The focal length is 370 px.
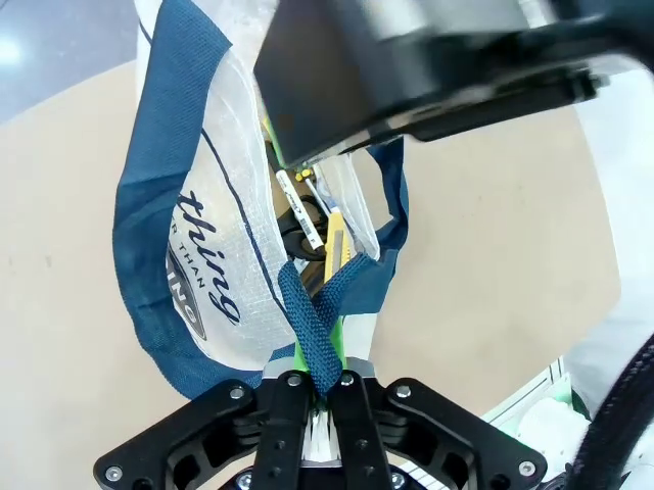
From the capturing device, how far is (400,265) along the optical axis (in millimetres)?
424

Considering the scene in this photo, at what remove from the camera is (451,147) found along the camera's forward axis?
44.6 centimetres

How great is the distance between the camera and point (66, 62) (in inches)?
41.29

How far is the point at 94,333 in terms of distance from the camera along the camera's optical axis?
342mm

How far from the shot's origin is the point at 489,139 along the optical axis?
1.516 feet

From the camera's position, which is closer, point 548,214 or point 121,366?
point 121,366

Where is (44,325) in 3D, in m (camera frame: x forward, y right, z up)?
(0.326, -0.320, -0.085)

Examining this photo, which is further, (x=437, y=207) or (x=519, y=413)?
(x=519, y=413)

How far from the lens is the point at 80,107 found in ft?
1.109

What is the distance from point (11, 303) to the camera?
0.314 metres

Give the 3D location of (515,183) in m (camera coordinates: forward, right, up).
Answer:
(0.471, 0.266, 0.094)

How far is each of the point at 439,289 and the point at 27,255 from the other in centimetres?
49.4

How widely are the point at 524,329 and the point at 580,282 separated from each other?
0.487ft

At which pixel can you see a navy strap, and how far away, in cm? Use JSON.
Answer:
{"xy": [311, 331], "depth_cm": 11.6}

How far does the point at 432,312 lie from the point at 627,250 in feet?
1.902

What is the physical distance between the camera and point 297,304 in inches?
4.68

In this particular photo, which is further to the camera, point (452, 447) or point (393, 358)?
point (393, 358)

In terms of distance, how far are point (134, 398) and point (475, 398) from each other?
0.431 meters
